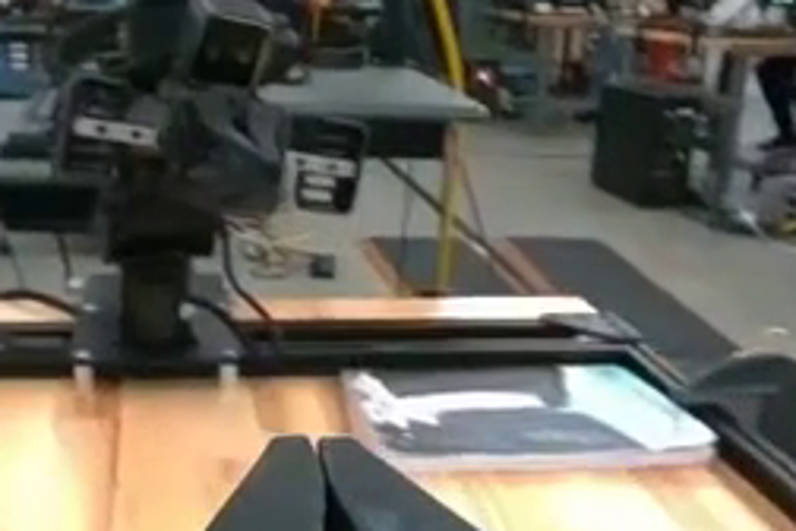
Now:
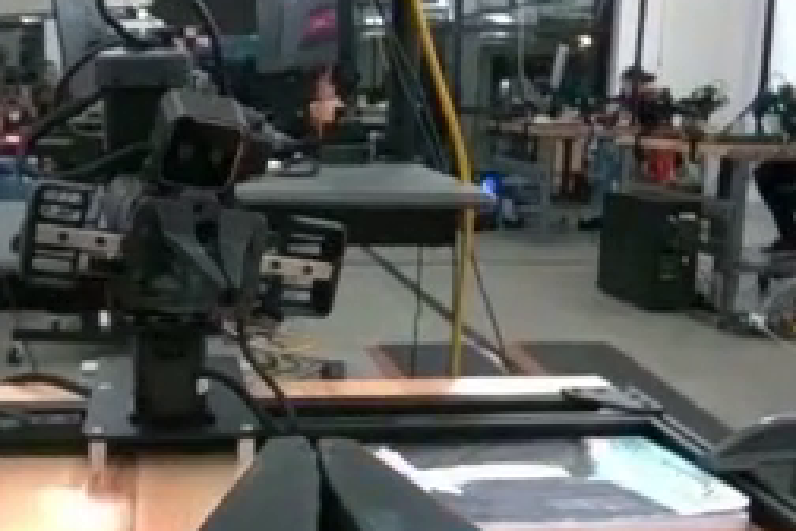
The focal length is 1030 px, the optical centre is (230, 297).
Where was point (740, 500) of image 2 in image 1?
[708, 436]
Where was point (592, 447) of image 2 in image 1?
[568, 375]
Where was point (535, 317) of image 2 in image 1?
[527, 211]
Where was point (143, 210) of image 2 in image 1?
moved
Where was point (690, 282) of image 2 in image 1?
[683, 179]
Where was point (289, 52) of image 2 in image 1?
out of view
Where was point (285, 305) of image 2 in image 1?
moved
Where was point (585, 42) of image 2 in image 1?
out of view
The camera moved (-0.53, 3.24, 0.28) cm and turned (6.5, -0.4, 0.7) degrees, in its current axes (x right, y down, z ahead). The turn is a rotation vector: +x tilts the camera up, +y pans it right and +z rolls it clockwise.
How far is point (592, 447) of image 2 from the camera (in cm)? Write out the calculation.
Same point in image 1: (568, 375)
Lens distortion: small
Corrected for the turn = (568, 375) rotated by (-6.5, 0.4, -0.7) degrees = (583, 490)
Disparity in y = 490 - 447 = 43 px
Pixels from centre = 490 - 297 = 193 px
Depth = (focal length * move down - pixels from centre * move ahead) / disparity = (1030 * 3.24 - 193 * 0.28) / 43 = (3337.2 - 54.04) / 43 = 3283.16 / 43 = 76.4 cm
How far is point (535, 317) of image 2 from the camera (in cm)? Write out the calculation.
Same point in image 1: (527, 211)
Lens distortion: small
Corrected for the turn = (527, 211) rotated by (-6.5, 0.4, -0.7) degrees = (533, 324)
Disparity in y = 324 - 317 = 7 px, too small to triangulate
Depth ≈ 488.6 cm
